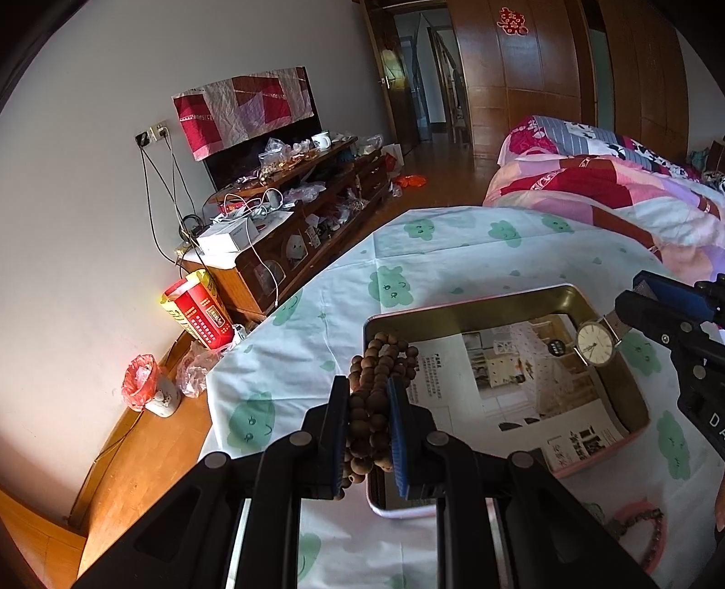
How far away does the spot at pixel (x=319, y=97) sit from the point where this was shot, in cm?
~170.8 centimeters
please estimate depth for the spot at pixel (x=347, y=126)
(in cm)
~208.1 centimeters
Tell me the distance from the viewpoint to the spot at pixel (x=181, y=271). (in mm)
~1173 millimeters
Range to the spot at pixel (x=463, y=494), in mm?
~49 millimeters
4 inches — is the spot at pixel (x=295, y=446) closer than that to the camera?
yes
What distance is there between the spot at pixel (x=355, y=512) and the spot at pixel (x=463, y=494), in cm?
~14.4 centimeters
